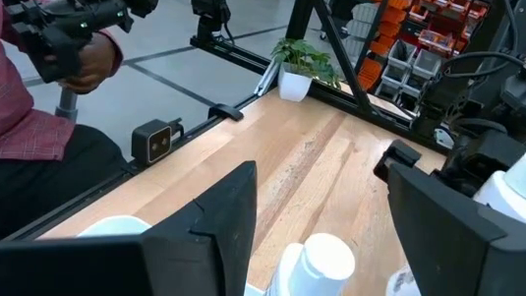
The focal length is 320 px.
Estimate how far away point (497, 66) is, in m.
0.415
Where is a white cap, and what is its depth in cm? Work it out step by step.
Pixel: (325, 265)
Endpoints: (299, 259), (345, 279)
Span in pixels = sqrt((345 - 299)^2 + (279 - 259)^2) = 50 px
Physical span ≈ 2.3 cm
Distance = focal length * physical span / span in pixels = 320 * 2.3 / 50 = 14.7 cm
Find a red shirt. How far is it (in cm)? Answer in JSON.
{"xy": [26, 134], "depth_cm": 58.7}
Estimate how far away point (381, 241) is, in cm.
43.7
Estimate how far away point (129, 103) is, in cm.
205.4
